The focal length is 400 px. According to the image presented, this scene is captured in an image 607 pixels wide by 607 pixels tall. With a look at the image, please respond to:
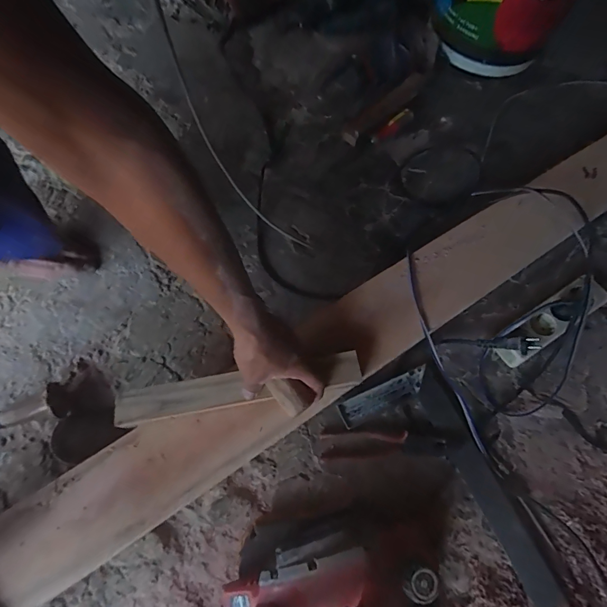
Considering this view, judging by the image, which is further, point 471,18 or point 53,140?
point 471,18

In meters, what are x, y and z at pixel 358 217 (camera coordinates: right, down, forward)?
(0.105, -0.165, 0.773)

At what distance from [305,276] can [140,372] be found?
0.32 m

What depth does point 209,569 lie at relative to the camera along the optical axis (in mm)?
541

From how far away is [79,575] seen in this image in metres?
0.49

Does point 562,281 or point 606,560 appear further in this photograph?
point 562,281

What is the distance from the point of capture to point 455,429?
23.07 inches

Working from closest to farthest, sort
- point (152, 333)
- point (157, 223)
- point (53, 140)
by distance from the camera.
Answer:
point (53, 140), point (157, 223), point (152, 333)

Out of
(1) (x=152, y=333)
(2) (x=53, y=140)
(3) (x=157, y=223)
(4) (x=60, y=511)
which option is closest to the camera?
(2) (x=53, y=140)

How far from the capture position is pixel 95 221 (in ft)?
2.68

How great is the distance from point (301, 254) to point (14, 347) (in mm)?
513

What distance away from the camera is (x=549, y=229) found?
64.5cm

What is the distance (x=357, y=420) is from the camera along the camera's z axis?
0.60 meters

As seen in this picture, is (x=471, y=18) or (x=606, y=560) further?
(x=471, y=18)

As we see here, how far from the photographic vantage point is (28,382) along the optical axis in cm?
65.5

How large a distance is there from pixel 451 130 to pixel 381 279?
1.477 feet

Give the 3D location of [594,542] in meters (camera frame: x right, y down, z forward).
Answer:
(0.383, 0.315, 0.532)

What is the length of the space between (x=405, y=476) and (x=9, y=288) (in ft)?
2.42

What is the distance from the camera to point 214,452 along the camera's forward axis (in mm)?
548

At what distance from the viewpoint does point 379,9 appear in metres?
0.94

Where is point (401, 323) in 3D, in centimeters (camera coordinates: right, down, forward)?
(14.5, 3.0, 60.0)

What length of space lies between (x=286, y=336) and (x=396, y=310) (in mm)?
204

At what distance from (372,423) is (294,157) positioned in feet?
1.83
